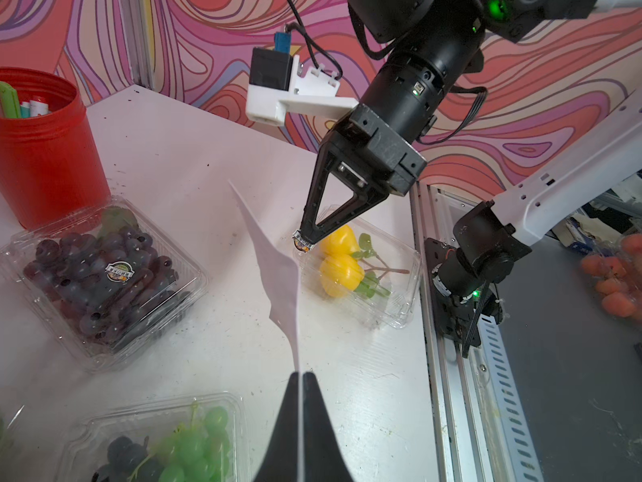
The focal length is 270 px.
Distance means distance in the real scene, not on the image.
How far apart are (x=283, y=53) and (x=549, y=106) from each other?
24.74 inches

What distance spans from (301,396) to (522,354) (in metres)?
0.512

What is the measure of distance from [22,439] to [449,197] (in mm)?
818

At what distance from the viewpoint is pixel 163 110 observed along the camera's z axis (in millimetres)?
578

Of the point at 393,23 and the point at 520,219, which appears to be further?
the point at 520,219

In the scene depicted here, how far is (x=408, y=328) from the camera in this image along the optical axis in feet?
1.371

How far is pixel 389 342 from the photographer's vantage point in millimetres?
394

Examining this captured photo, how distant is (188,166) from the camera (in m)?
0.491

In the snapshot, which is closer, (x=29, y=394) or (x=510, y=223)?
(x=29, y=394)

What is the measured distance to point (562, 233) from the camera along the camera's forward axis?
0.733 metres

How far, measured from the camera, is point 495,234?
1.281 ft

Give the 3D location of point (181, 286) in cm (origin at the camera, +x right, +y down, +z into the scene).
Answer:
(-15.4, 4.6, 28.5)

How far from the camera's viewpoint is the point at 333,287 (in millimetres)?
373

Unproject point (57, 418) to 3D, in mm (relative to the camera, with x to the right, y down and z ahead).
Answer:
(-241, 152, 231)

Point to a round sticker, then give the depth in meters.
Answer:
(119,271), 0.262 meters

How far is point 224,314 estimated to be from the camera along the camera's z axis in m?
0.340

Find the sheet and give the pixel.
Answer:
[277,267]

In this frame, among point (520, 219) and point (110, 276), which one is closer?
point (110, 276)

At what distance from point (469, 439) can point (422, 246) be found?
0.305 metres
